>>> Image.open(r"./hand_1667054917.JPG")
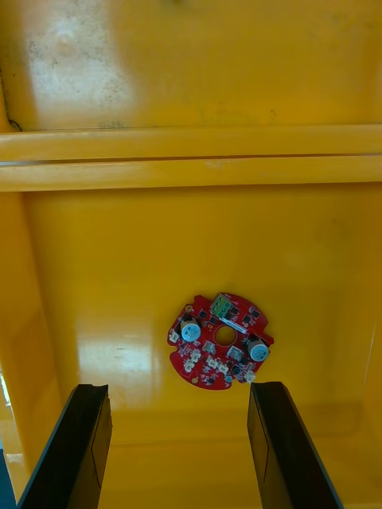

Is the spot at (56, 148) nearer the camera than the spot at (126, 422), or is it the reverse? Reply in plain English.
Of the spot at (56, 148) and the spot at (126, 422), the one in front from the camera's view is the spot at (56, 148).
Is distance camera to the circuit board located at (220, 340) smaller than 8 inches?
no
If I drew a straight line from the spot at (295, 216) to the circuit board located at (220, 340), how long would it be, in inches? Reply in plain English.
A string stretched from the spot at (295, 216) to the circuit board located at (220, 340) would measure 5.0 inches.
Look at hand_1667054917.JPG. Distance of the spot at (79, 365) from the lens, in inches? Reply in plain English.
From the lens, the spot at (79, 365) is about 11.5 inches away.
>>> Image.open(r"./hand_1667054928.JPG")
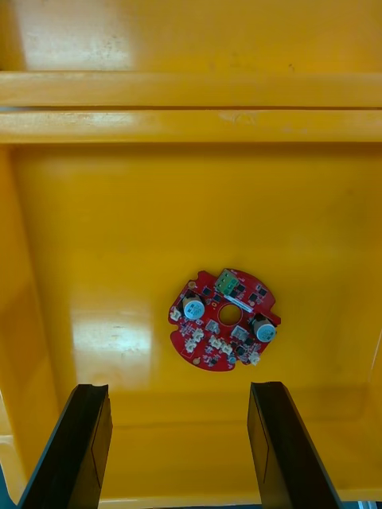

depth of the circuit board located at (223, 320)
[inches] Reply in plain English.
The image puts the circuit board located at (223, 320) at a depth of 10.3 inches.
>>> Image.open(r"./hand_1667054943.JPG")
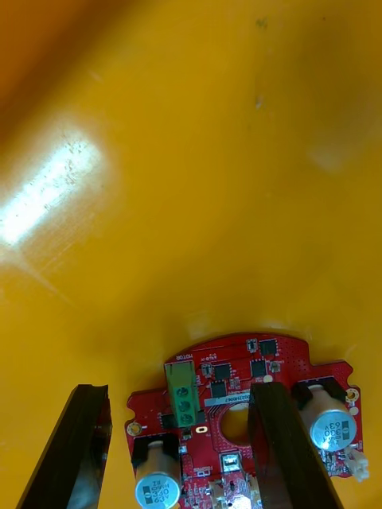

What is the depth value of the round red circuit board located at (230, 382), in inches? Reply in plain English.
In camera coordinates, the round red circuit board located at (230, 382) has a depth of 4.6 inches.
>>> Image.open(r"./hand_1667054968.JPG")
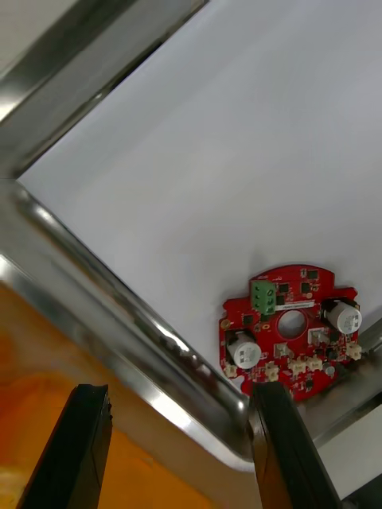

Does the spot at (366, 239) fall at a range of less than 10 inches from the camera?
yes
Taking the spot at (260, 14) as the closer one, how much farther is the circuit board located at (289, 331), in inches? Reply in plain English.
Compared with the spot at (260, 14), the circuit board located at (289, 331) is farther from the lens by 2.0 inches.
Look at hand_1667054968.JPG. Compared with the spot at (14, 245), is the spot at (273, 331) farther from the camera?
yes
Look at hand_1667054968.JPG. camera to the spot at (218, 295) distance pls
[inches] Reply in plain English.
The spot at (218, 295) is at a depth of 7.2 inches.
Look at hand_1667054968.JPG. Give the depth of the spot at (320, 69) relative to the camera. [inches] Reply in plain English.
By my estimate, the spot at (320, 69) is 6.0 inches from the camera.
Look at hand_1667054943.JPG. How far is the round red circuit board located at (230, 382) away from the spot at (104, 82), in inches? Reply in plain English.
Measured in 3D, the distance from the round red circuit board located at (230, 382) to the spot at (104, 82) is 4.3 inches.
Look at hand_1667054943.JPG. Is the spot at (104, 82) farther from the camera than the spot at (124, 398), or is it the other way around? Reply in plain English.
Of the spot at (104, 82) and the spot at (124, 398), the one farther from the camera is the spot at (124, 398).
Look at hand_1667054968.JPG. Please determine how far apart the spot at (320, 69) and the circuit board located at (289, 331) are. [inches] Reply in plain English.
The 3D distance between the spot at (320, 69) and the circuit board located at (289, 331) comes to 5.7 inches.
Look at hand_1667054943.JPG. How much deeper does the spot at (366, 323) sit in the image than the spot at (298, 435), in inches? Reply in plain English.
Compared with the spot at (298, 435), the spot at (366, 323) is farther from the lens by 1.5 inches.
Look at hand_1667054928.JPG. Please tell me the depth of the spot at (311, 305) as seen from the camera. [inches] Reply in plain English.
In camera coordinates, the spot at (311, 305) has a depth of 10.5 inches.
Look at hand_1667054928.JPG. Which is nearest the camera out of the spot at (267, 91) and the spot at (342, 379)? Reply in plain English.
Of the spot at (267, 91) and the spot at (342, 379), the camera is closer to the spot at (267, 91).
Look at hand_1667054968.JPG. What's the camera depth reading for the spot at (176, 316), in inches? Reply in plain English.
The z-distance from the camera to the spot at (176, 316) is 7.2 inches.
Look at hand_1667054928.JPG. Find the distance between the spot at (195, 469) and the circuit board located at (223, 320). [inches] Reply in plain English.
The real-world distance between the spot at (195, 469) and the circuit board located at (223, 320) is approximately 5.6 inches.
